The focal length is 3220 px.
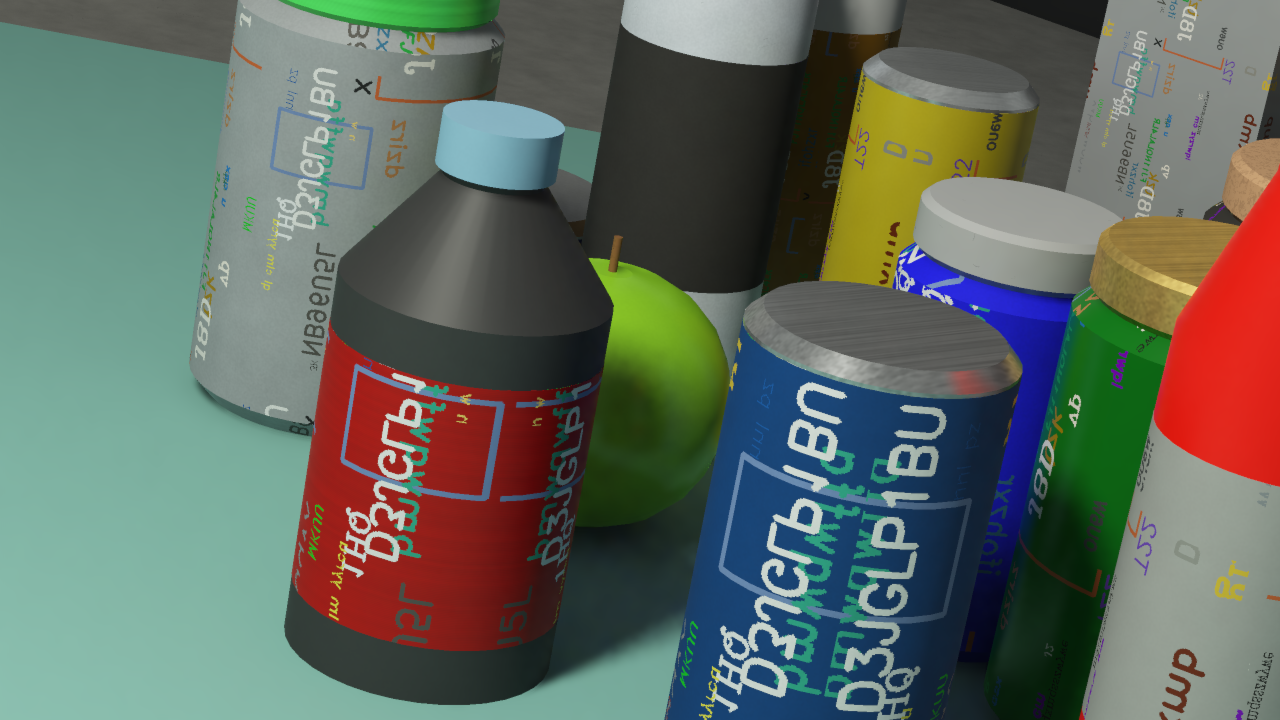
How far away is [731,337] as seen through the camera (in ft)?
3.360

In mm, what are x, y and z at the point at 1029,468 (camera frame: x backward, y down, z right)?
(-853, 29, 103)

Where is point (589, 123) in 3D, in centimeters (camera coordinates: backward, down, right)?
(-370.3, -27.2, -5.8)

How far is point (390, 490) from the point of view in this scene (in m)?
0.779

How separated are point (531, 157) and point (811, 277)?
0.322 metres

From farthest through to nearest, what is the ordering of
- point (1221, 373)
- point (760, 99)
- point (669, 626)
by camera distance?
point (760, 99), point (669, 626), point (1221, 373)

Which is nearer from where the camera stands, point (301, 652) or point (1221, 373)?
point (1221, 373)

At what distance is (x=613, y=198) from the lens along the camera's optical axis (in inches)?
39.79

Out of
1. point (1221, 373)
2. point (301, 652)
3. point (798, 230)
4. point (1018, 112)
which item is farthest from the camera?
point (798, 230)

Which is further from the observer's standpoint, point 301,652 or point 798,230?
point 798,230

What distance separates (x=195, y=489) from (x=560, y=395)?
16.0 centimetres

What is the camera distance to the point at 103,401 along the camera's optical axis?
94.7 cm

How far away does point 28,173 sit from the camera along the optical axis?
1.136m

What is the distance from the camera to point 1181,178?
0.939 metres

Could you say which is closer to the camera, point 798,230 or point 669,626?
point 669,626

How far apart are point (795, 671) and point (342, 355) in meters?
0.137

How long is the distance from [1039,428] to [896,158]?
116mm

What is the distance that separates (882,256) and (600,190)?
0.116m

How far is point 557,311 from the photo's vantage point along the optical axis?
2.536 ft

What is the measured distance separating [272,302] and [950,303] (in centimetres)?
20.8

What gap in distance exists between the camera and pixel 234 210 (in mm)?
934

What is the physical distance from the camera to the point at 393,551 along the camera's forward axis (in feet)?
2.570

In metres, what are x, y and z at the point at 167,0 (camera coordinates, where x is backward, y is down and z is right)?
(-3.894, -0.435, -0.572)
